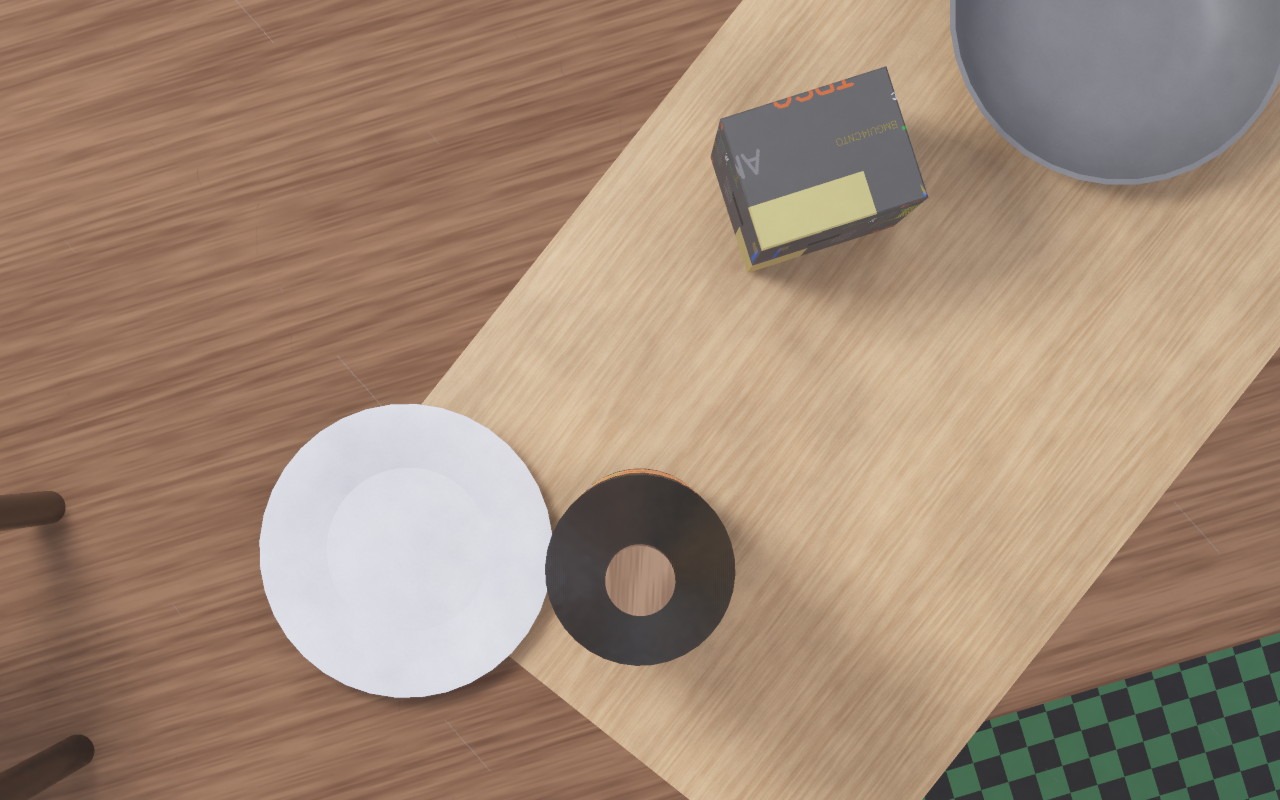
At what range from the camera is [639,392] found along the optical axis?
130.9 centimetres

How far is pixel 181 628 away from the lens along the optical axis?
1308 mm

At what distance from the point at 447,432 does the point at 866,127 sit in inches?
11.94

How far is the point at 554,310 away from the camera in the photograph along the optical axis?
1.310m

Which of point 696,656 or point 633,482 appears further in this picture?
point 696,656

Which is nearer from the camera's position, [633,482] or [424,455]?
[633,482]

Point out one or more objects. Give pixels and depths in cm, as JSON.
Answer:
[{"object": "plate", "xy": [405, 550], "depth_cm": 130.4}, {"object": "bottle", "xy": [640, 568], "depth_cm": 99.7}]

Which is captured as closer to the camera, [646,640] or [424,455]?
[646,640]

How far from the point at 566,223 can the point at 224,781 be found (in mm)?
367

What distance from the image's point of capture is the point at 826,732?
130.6cm

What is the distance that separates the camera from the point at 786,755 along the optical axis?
1.306m

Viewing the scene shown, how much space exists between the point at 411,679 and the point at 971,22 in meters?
0.478

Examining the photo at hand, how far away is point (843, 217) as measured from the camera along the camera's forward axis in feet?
3.774

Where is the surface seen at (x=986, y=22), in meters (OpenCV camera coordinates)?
(0.193, -0.210, 1.297)

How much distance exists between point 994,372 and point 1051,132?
13.7 centimetres

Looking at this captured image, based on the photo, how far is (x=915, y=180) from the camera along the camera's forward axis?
3.775 ft

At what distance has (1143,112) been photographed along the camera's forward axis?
1.306 meters

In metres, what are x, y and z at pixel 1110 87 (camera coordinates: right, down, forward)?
(0.264, -0.175, 1.308)
